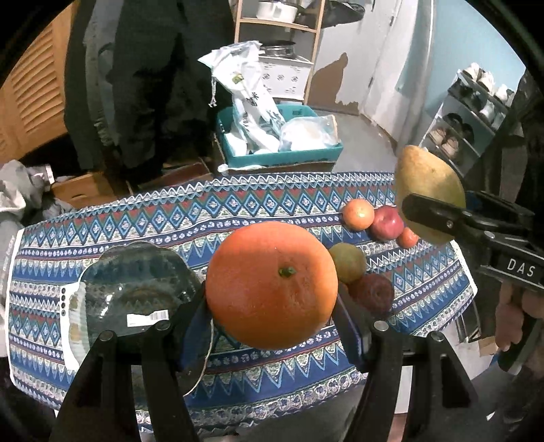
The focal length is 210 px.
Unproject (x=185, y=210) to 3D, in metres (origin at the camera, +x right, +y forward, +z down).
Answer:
(-0.154, 0.353, -0.033)

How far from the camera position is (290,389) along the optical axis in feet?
0.678

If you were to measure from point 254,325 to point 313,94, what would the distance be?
180.7 centimetres

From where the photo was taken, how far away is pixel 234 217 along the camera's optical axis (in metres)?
0.344

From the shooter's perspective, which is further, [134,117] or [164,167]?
[164,167]

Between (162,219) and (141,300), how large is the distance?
14.6 cm

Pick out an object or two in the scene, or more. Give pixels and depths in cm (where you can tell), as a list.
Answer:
- glass plate (136, 289)
- patterned cloth (238, 207): 35.9 cm
- orange (272, 286): 7.8 cm

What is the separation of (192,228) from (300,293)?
291 mm

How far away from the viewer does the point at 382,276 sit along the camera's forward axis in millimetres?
280

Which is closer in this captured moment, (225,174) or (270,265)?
(270,265)

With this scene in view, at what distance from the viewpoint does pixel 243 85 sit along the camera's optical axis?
42.4 centimetres

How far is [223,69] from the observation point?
37.5 cm

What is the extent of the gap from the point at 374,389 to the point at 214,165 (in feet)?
2.346

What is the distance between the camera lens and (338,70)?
124.4 centimetres

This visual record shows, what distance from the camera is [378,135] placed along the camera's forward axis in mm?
1495

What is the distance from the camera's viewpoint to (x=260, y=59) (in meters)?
0.520

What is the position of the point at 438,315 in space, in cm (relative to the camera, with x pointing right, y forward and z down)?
(32.7, 28.2, 16.8)

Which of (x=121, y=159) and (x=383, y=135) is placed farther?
(x=383, y=135)
